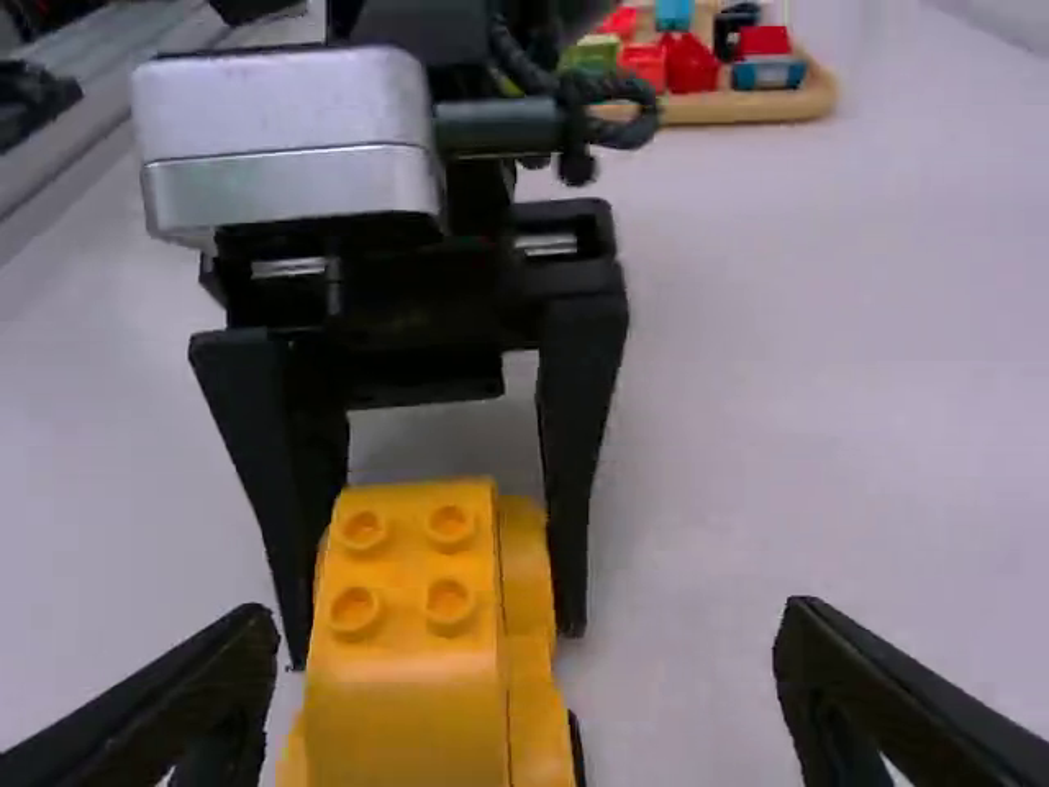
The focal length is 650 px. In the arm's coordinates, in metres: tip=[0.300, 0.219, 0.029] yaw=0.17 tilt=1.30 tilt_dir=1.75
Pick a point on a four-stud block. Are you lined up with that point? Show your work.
Four-stud block: at (418, 574)
Going straight down, the gripper lands at: (538, 736)
Error right in the image ≈ -0.021 m
Error up in the image ≈ 0.020 m
Image right, in the arm's axes = (cos(yaw), sin(yaw)) = (cos(0.17), sin(0.17)) = (0.986, 0.169)
Image up, in the arm's axes = (-sin(yaw), cos(yaw)) = (-0.169, 0.986)
Move = error right · image right + error up · image up = -0.021 · (0.986, 0.169) + 0.020 · (-0.169, 0.986) = (-0.024, 0.016) m
Target = tip + move = (0.300, 0.219) + (-0.024, 0.016) = (0.276, 0.235) m
Length of the move = √((-0.024)² + 0.016²) = 0.029 m
Lined up (within 0.02 m)? 0.029 ≥ 0.02, so no
